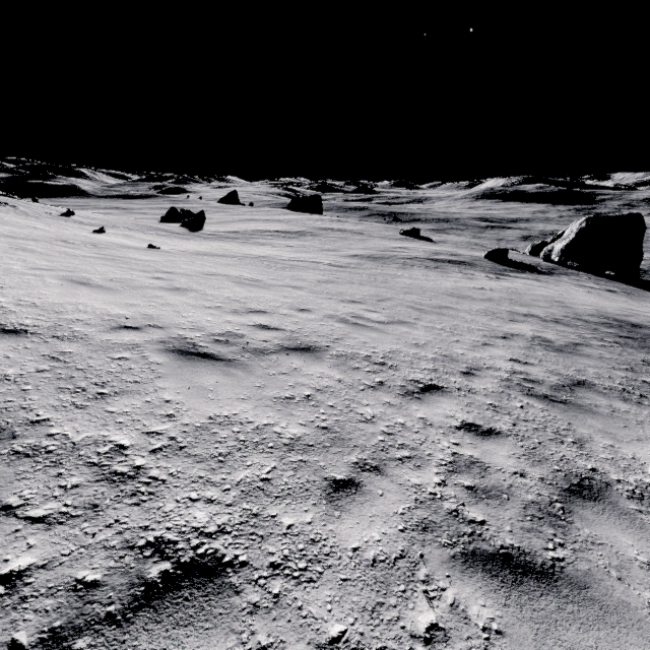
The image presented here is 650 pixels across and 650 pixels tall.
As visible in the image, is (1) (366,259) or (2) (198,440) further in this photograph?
(1) (366,259)

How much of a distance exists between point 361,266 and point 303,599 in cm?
1955

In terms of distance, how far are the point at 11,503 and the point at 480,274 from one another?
2488cm

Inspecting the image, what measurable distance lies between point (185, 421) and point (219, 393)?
65 cm

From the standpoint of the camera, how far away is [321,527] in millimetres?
2439

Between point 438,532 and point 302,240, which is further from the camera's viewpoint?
point 302,240

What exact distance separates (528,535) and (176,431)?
3284 millimetres

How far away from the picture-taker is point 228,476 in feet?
8.86

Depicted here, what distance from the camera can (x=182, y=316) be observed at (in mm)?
6203

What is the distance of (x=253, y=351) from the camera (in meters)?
5.25

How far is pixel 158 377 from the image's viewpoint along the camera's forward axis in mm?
3891

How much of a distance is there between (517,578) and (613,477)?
253cm

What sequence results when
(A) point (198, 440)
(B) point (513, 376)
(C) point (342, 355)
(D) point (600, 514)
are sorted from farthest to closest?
(B) point (513, 376) → (C) point (342, 355) → (D) point (600, 514) → (A) point (198, 440)

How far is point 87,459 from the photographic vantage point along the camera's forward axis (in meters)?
2.56

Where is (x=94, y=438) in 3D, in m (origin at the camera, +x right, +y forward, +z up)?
(-1.97, 2.78, -0.97)

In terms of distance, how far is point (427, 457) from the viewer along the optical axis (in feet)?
11.6

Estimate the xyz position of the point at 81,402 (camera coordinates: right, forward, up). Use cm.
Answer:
(-237, 317, -76)

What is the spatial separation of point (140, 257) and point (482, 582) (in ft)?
43.3

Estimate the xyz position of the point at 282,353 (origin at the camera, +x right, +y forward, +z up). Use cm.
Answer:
(-70, 539, -48)

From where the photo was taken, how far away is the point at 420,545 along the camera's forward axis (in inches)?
97.5

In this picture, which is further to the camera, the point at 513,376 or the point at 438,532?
the point at 513,376

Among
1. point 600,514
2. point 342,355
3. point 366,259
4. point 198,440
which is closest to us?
point 198,440

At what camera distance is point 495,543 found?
2.65 m
